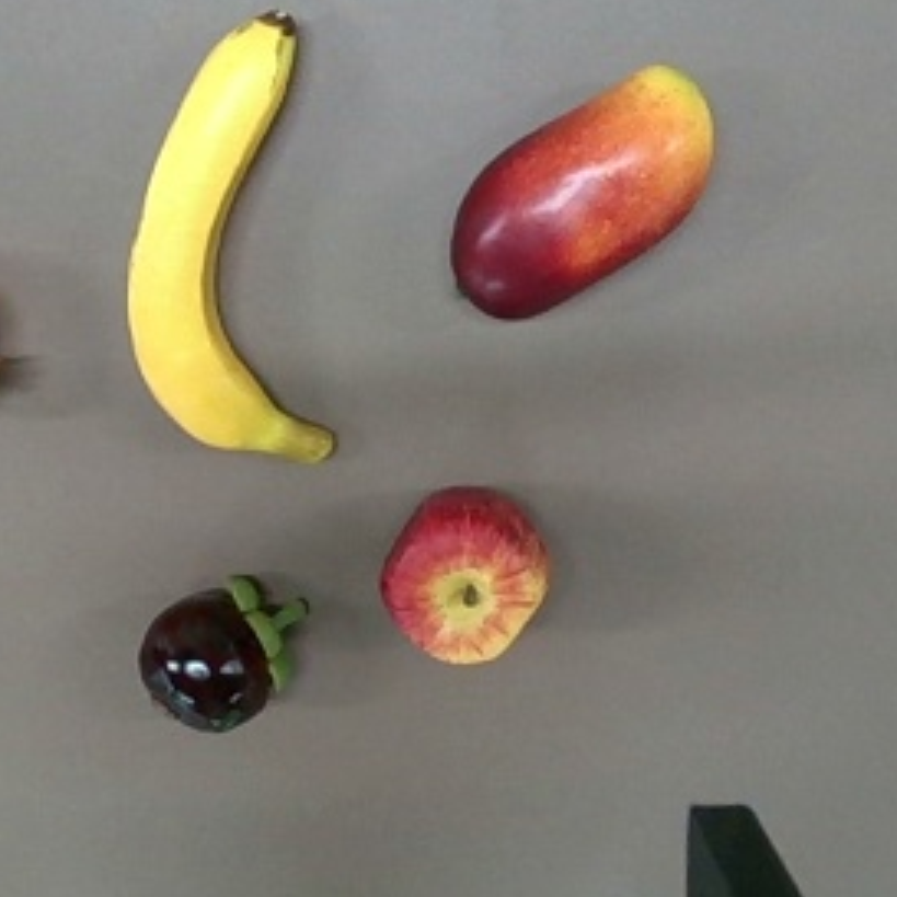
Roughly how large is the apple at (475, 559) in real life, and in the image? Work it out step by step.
Actual size ≈ 7.5 cm
Opposite edges: (417, 647), (515, 500)
Size in the image = √((515 - 417)² + (647 - 500)²) = 177 px
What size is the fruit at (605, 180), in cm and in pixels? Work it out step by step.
Actual size ≈ 11.9 cm
Opposite edges: (453, 273), (712, 117)
Size in the image = √((712 - 453)² + (273 - 117)²) = 302 px
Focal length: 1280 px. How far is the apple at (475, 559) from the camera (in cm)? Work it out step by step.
Depth = focal length × actual size / size in the image = 1280 × 7.5 / 177 = 54.2 cm
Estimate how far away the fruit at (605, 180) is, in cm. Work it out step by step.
Depth = focal length × actual size / size in the image = 1280 × 11.9 / 302 = 50.4 cm
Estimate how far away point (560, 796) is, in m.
0.611
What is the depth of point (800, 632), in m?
0.585
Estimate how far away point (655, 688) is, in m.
0.595
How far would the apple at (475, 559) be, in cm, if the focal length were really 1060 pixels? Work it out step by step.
Depth = focal length × actual size / size in the image = 1060 × 7.5 / 177 = 44.9 cm
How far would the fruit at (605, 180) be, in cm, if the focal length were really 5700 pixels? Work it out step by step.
Depth = focal length × actual size / size in the image = 5700 × 11.9 / 302 = 224.6 cm
